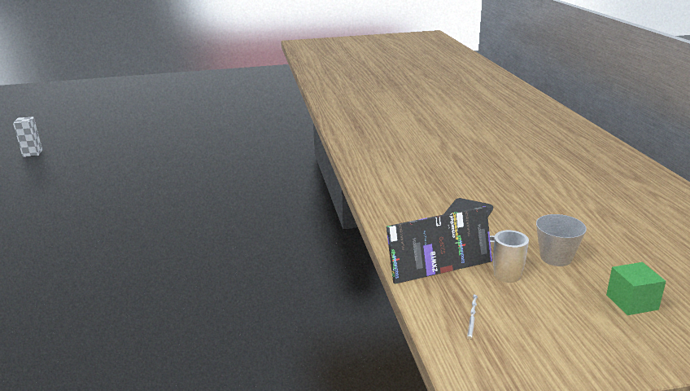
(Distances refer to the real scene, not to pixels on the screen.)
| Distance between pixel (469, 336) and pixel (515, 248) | 16 cm |
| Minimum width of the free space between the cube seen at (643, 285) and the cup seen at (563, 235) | 7 cm |
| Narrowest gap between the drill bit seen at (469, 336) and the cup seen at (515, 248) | 6 cm |
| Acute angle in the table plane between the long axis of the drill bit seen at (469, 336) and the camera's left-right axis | 74° |
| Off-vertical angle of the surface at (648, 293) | 0° |
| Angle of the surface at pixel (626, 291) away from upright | 0° |
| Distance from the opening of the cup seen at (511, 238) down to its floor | 6 cm |
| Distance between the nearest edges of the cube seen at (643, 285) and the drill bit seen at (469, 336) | 18 cm |
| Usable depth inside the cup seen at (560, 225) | 6 cm |
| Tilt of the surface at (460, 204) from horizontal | 0° |
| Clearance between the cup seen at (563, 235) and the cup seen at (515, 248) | 4 cm |
